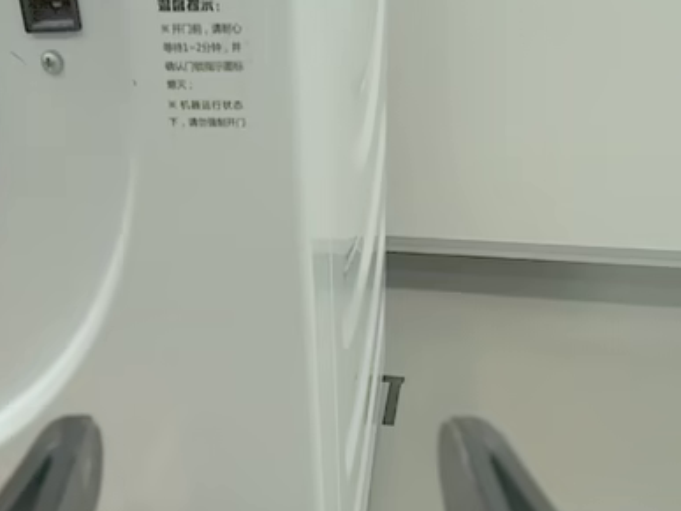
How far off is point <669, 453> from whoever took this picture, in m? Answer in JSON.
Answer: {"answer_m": 0.757}
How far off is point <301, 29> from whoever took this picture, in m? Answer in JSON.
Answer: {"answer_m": 0.286}
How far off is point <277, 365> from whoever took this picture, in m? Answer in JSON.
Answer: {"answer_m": 0.346}
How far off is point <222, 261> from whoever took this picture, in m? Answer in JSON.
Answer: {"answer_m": 0.325}
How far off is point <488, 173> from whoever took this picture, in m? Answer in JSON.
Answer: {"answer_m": 0.912}
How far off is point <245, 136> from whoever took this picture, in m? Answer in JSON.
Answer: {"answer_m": 0.301}
